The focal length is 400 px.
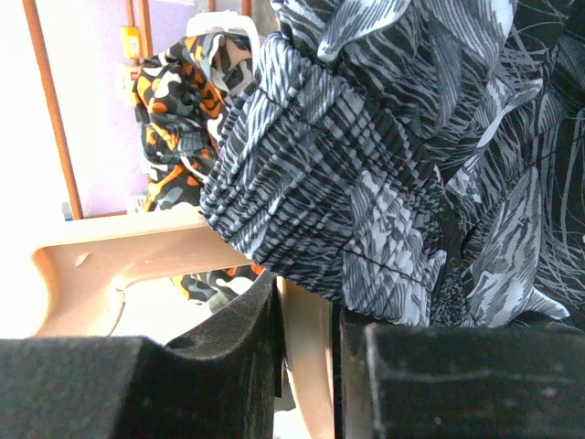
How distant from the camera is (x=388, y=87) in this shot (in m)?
0.088

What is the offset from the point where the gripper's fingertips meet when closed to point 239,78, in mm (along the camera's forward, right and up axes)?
(260, -61, 162)

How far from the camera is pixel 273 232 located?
3.58 inches

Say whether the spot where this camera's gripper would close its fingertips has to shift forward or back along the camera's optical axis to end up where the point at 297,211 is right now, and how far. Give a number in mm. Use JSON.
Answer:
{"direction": "back", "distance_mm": 59}

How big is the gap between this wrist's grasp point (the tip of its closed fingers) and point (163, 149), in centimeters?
36.0

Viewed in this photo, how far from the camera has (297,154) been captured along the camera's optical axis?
8.7 cm

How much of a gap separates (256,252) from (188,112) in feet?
1.211

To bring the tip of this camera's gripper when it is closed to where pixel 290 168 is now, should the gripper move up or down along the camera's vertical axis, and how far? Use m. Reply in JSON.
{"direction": "up", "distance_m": 0.029}

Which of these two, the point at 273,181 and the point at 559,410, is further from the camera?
the point at 273,181

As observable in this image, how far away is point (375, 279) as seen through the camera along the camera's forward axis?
0.094 metres

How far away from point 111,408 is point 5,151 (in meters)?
0.879

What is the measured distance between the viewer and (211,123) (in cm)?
42.2

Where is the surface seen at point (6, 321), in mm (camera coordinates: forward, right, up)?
(736, -497, -178)

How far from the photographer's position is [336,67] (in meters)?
0.085

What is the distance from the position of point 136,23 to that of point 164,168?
1.105 feet

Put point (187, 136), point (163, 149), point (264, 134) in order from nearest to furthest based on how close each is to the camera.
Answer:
point (264, 134) → point (187, 136) → point (163, 149)

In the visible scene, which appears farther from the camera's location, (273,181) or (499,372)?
(273,181)

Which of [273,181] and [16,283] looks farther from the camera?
[16,283]

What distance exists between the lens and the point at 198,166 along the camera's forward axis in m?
0.439

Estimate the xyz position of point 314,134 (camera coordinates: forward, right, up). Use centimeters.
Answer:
(8.6, 0.5, 1.8)

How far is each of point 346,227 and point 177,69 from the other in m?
0.398

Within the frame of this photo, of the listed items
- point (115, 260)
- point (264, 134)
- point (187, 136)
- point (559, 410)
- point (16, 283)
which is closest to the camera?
point (559, 410)

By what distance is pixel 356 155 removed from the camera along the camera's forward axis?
0.089 meters

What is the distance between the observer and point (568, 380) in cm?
2.9

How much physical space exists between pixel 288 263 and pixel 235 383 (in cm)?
3.0

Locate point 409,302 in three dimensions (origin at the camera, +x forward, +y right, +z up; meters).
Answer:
(0.097, 0.029, -0.021)
